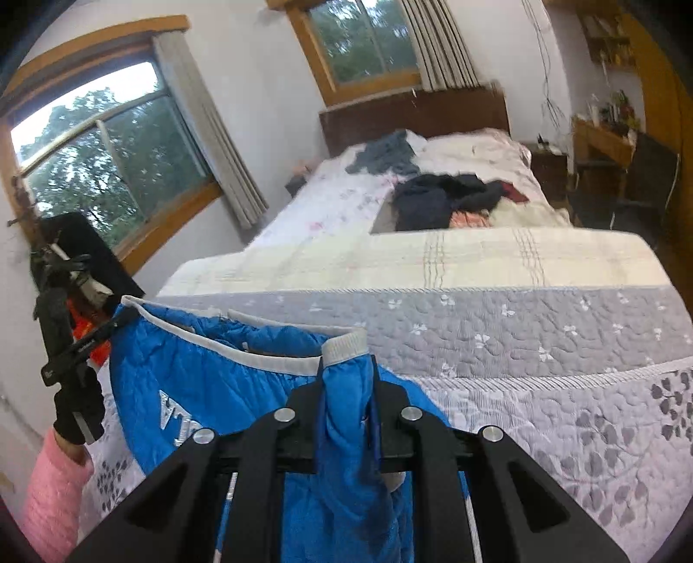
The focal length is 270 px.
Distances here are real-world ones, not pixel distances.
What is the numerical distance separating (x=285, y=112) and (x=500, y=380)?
116.69 inches

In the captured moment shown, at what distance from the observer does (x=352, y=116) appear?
6.963 ft

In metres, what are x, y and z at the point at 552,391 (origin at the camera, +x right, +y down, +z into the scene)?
(0.229, 0.107, 0.216)

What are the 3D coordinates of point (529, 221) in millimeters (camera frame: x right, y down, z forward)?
(627, -250, 725)

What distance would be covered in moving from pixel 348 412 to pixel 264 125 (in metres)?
2.674

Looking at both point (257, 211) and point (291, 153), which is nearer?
point (257, 211)

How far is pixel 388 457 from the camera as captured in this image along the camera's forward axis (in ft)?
0.206

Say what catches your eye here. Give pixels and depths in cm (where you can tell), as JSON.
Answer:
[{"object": "pink sleeve", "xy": [52, 490]}, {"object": "grey-blue garment", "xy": [386, 154], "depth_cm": 185.8}, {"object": "wooden headboard", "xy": [412, 115], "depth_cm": 194.5}, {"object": "cream blanket", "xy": [433, 260], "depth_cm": 44.6}]

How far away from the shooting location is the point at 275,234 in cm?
159.1

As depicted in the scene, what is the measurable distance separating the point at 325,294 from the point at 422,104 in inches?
90.26

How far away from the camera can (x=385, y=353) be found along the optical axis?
33.9 cm

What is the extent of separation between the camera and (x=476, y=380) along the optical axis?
26.6 cm

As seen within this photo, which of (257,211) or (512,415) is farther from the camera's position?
(257,211)

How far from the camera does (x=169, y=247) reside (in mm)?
1496

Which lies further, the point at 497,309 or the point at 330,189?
the point at 330,189

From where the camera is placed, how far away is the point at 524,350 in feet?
0.872

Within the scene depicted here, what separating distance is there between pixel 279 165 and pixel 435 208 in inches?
88.63

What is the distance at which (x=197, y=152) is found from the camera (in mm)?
1661
